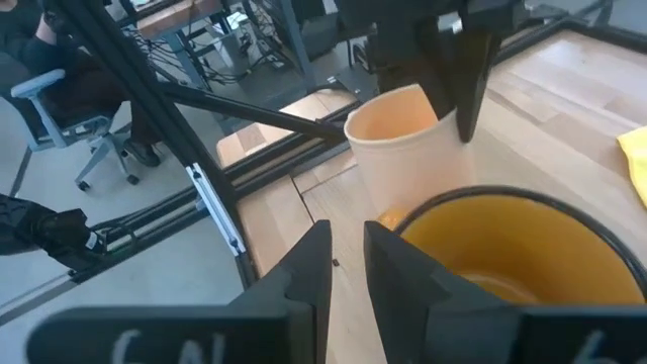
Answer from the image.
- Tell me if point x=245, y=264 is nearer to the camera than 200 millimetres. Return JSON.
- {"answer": false}
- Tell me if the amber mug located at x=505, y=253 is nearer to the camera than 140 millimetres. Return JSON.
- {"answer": false}
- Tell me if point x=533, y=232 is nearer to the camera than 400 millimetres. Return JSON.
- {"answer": true}
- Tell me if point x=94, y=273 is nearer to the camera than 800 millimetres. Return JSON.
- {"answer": true}
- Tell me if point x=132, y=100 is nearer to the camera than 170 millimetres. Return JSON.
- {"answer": false}
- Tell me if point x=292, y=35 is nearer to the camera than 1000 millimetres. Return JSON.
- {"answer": false}
